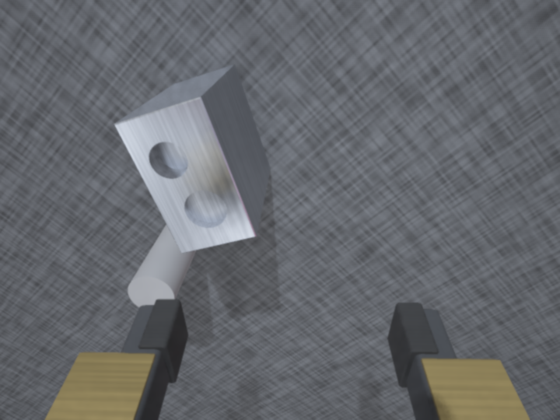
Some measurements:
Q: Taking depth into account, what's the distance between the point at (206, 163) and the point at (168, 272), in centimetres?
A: 8 cm
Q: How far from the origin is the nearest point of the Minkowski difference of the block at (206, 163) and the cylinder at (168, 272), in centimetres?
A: 3 cm
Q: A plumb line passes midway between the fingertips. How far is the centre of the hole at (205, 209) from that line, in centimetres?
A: 4 cm
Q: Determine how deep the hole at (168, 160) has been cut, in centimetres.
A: 1 cm
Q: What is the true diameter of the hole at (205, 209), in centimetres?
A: 2 cm
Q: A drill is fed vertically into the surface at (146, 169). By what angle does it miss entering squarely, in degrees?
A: 0 degrees
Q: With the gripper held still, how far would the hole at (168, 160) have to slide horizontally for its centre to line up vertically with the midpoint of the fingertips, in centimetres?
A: 6 cm
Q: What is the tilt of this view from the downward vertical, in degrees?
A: 30 degrees
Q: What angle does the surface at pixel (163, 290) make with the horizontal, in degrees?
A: 0 degrees
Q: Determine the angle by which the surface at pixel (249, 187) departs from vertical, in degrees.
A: 0 degrees
